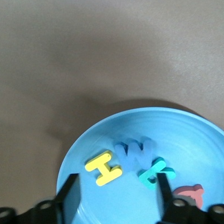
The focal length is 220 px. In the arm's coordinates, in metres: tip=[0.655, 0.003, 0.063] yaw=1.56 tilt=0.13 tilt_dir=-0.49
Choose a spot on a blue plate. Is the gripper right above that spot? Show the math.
Blue plate: at (215, 152)
Where the gripper would land: (124, 147)
Error right in the picture ≈ 0.093 m
Error up in the picture ≈ -0.004 m
Picture right, in the arm's axes = (cos(yaw), sin(yaw)) = (cos(1.56), sin(1.56)) = (0.011, 1.000)
Picture up, in the arm's axes = (-sin(yaw), cos(yaw)) = (-1.000, 0.011)
Move = error right × picture right + error up × picture up = 0.093 × (0.011, 1.000) + (-0.004) × (-1.000, 0.011) = (0.005, 0.093) m
Target = tip + move = (0.655, 0.003) + (0.005, 0.093) = (0.660, 0.096) m
Distance to move = √(0.005² + 0.093²) = 0.093 m
Lined up (within 0.02 m)? 0.093 ≥ 0.02, so no
